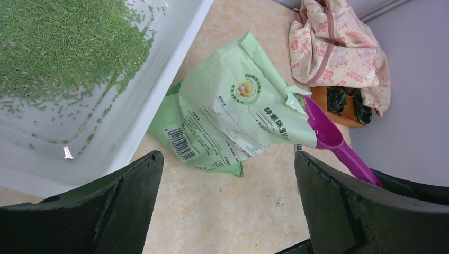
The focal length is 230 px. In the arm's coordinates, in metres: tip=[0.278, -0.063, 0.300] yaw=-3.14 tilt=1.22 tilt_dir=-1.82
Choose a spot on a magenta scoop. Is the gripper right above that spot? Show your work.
Magenta scoop: pixel (331, 142)
Where the gripper would land: (132, 176)
Offset right in the image ≈ 0.281 m
Offset up in the image ≈ 0.060 m
Image right, in the arm's axes = (cos(yaw), sin(yaw)) = (cos(-3.14), sin(-3.14)) = (-1.000, -0.002)
Image up, in the arm's axes = (-sin(yaw), cos(yaw)) = (0.002, -1.000)
Move = offset right × image right + offset up × image up = 0.281 × (-1.000, -0.002) + 0.060 × (0.002, -1.000) = (-0.281, -0.061) m
Goal = tip + move = (0.278, -0.063) + (-0.281, -0.061) = (-0.003, -0.124) m
Distance to move = √((-0.281)² + (-0.061)²) = 0.288 m
Lined up (within 0.02 m)? 0.288 ≥ 0.02, so no
